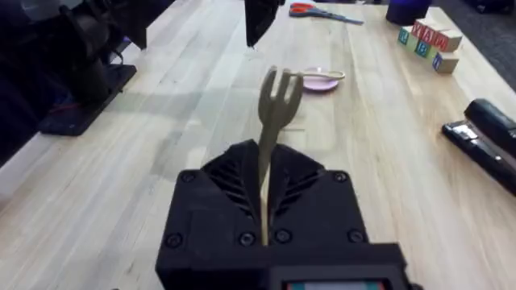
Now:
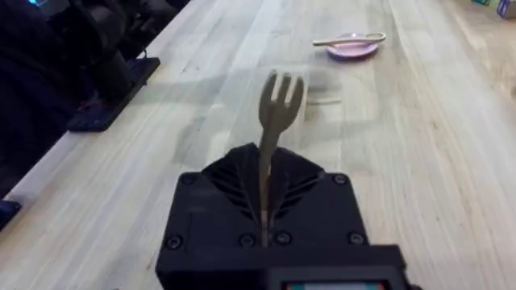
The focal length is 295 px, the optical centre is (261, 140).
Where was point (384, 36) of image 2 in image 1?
[343, 75]
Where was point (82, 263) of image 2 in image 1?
[62, 265]
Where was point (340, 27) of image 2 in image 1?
[307, 59]
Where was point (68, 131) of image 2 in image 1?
[39, 132]
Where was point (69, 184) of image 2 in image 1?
[44, 188]
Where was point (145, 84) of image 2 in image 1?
[121, 91]
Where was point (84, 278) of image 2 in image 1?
[65, 279]
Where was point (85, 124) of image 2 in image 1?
[59, 127]
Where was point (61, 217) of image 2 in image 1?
[37, 220]
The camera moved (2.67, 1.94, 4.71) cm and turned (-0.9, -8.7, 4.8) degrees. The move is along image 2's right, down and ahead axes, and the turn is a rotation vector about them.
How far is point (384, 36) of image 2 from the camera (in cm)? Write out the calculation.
Same point in image 1: (343, 75)
Lens distortion: small
Corrected for the turn = (343, 75) rotated by (0.9, 8.7, -4.8) degrees = (388, 57)
Shift in y = 57 - 36 = 21 px
Pixels from centre = 57 - 140 = -83 px
Depth = (focal length * move down - pixels from centre * move ahead) / shift = (295 * 1.94 - (-83) * 4.71) / 21 = (572.3 - (-390.93)) / 21 = 963.23 / 21 = 45.9 cm
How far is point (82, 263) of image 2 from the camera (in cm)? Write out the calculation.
Same point in image 1: (62, 265)
Lens distortion: small
Corrected for the turn = (62, 265) rotated by (0.9, 8.7, -4.8) degrees = (132, 263)
Shift in x = 132 - 82 = 50 px
Pixels from centre = 132 - 261 = -129 px
Depth = (focal length * move right - pixels from centre * move ahead) / shift = (295 * 2.67 - (-129) * 4.71) / 50 = (787.65 - (-607.59)) / 50 = 1395.24 / 50 = 27.9 cm
